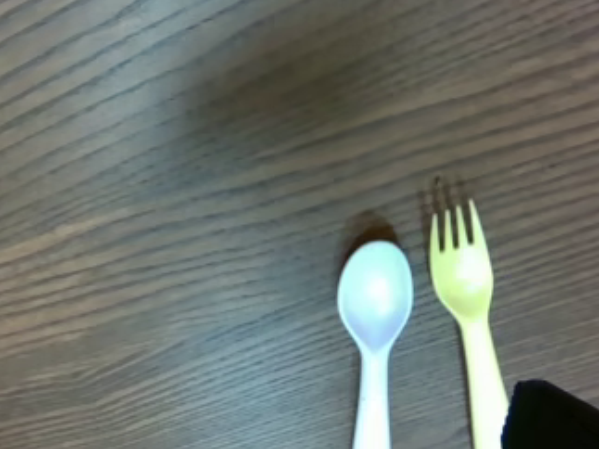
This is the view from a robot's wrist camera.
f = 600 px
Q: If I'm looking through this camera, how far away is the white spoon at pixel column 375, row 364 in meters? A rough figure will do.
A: 0.29 m.
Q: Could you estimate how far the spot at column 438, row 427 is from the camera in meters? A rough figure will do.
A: 0.31 m.
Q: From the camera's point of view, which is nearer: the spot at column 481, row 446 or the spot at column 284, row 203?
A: The spot at column 284, row 203.
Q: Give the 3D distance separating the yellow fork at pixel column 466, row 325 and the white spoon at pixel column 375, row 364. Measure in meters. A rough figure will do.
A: 0.04 m.
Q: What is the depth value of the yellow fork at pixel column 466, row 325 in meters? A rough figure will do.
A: 0.28 m.
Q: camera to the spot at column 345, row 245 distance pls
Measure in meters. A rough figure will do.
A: 0.27 m.
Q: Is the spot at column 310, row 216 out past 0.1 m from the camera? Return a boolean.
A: True
